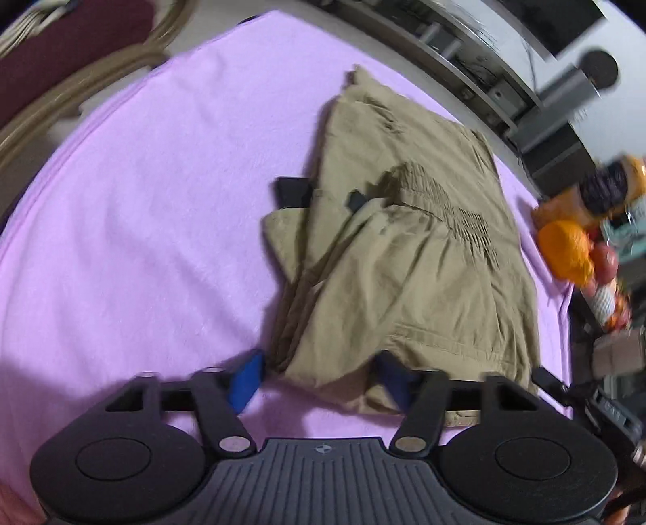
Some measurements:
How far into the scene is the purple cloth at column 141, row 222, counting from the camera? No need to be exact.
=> 14 centimeters
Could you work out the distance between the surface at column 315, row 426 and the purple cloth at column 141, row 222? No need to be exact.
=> 14 centimeters
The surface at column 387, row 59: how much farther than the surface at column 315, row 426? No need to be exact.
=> 127 centimeters
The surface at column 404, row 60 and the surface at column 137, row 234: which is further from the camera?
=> the surface at column 404, row 60
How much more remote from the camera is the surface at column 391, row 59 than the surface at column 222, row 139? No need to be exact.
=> 126 centimeters
